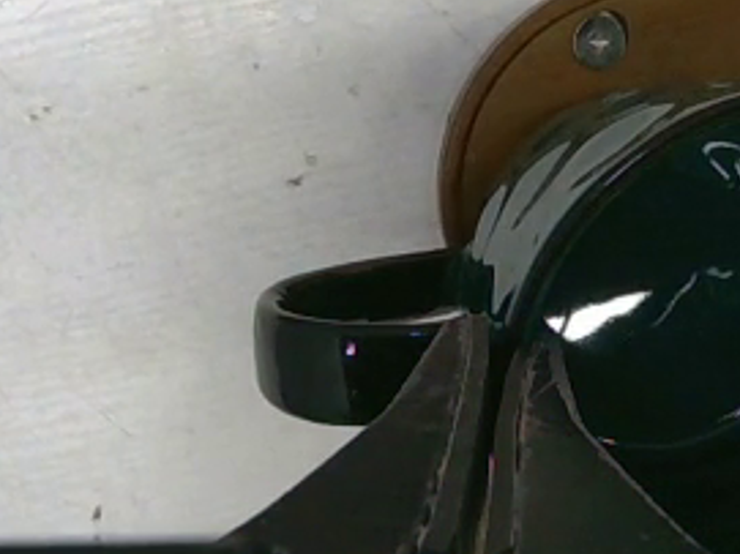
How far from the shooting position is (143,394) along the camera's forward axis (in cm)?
27.4

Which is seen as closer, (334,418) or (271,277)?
(334,418)

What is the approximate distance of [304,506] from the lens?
0.09 meters

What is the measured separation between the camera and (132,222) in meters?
0.26

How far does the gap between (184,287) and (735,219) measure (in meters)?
0.13

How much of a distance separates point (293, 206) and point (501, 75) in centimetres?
6.3

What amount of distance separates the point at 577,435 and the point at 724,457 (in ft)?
0.36

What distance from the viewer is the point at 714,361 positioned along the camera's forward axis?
20.1 cm

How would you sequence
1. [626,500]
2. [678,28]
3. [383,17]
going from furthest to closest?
[383,17], [678,28], [626,500]

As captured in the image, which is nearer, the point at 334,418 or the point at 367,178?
the point at 334,418

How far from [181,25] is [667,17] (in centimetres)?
11.0

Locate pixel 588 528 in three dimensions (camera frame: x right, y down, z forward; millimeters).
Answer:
(16, 19, 79)

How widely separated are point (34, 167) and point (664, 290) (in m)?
0.15

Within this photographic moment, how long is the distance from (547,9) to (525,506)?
163mm

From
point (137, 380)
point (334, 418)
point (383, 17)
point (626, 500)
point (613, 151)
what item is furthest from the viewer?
point (137, 380)

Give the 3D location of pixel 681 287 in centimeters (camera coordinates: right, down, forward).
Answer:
(5.9, 0.2, 19.9)

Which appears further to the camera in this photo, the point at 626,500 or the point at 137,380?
the point at 137,380

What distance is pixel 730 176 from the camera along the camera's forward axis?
193 mm

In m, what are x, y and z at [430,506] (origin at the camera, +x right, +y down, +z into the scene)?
(0.005, 0.018, 0.086)

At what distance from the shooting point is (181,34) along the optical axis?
0.828ft

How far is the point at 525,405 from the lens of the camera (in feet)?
0.36

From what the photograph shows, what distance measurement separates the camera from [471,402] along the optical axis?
0.11m

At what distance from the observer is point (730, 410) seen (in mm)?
201
